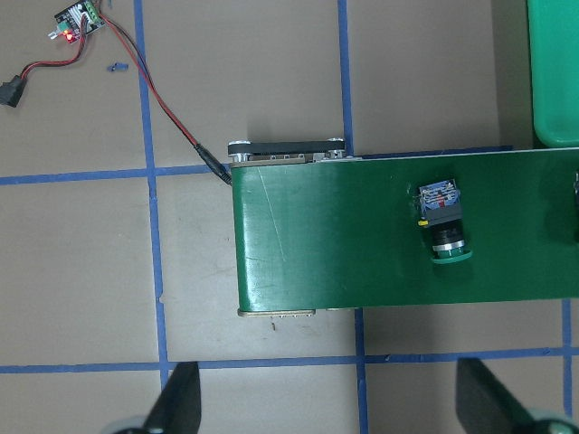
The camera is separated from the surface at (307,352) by 20 inches.
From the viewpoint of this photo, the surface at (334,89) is 19 inches away.
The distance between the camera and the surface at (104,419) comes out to 21 inches.
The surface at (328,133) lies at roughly 19 inches from the camera.
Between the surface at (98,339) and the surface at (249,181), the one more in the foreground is the surface at (249,181).
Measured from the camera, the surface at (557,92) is 19 inches away.
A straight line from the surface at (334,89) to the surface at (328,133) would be 2 inches long.
